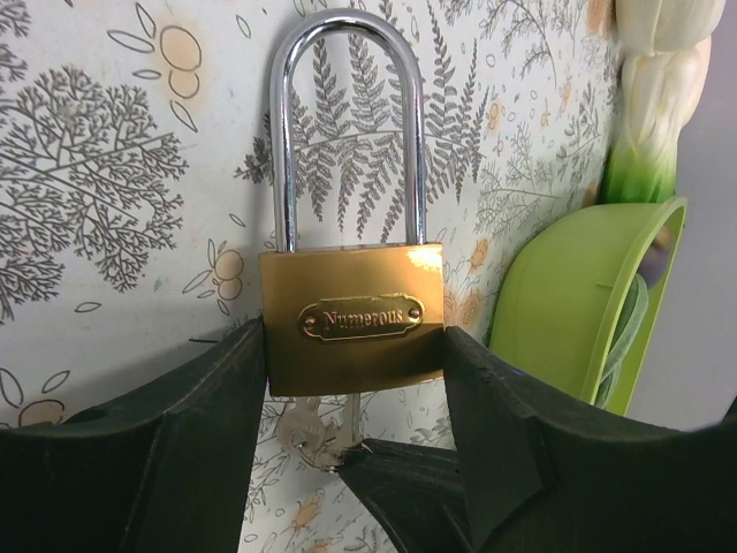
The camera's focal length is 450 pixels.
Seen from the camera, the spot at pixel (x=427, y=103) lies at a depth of 0.20 meters.
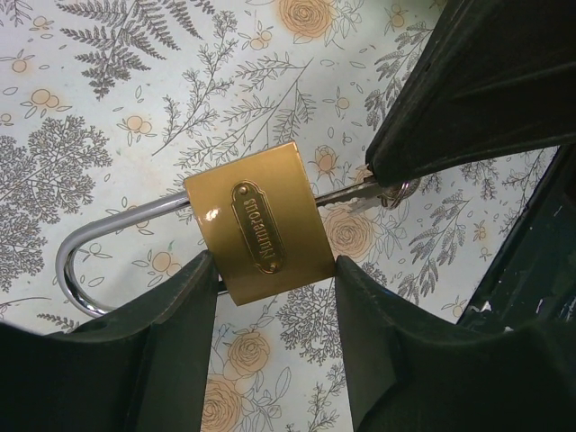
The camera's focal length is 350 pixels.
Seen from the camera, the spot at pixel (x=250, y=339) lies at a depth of 0.23 meters.
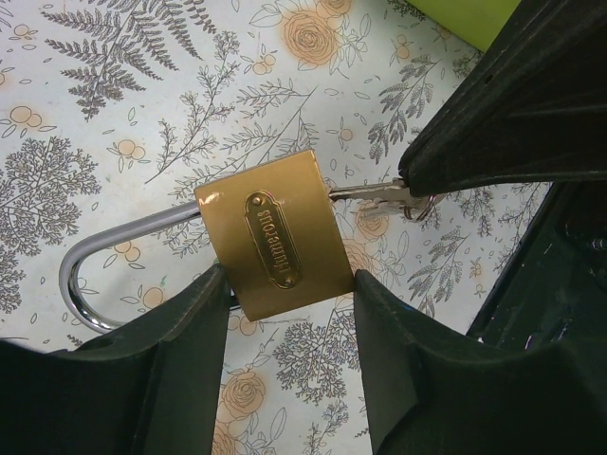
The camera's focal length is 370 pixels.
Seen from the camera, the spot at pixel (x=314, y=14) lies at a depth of 0.28 meters.
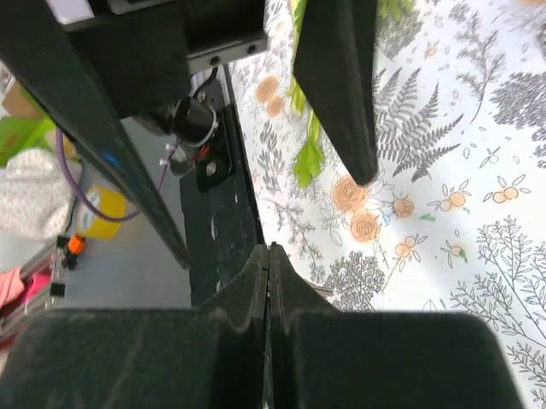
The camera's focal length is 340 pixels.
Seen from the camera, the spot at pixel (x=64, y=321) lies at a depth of 0.03 meters.
